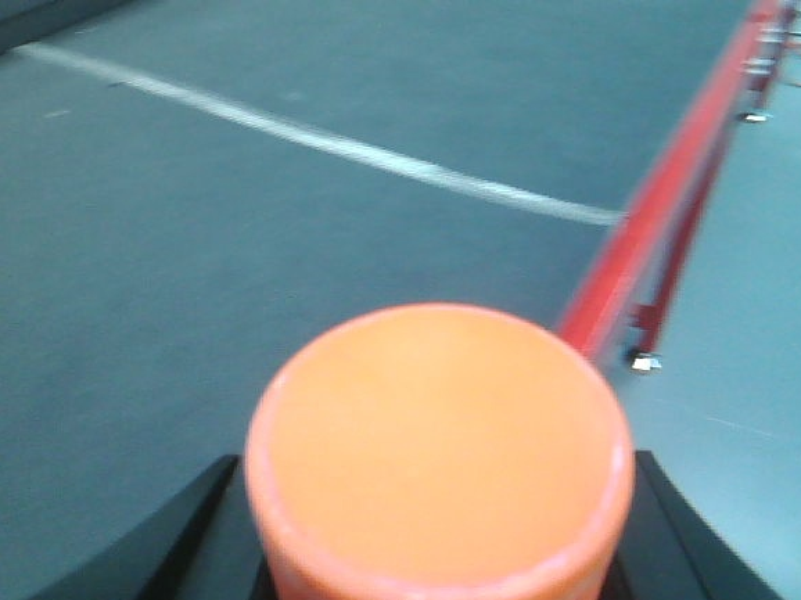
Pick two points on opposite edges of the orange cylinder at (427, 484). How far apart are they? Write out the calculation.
Actual size ≈ 4.7 cm
Opposite edges: (247, 484), (632, 484)
Size in pixels = 632 - 247 = 385 px
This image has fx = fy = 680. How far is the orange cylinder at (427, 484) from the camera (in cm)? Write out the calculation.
Depth = focal length × actual size / size in pixels = 680 × 4.7 / 385 = 8.3 cm
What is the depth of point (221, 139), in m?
0.766
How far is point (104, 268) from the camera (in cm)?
58.6
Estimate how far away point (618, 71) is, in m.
0.860
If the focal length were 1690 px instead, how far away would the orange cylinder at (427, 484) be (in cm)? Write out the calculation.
Depth = focal length × actual size / size in pixels = 1690 × 4.7 / 385 = 20.6 cm
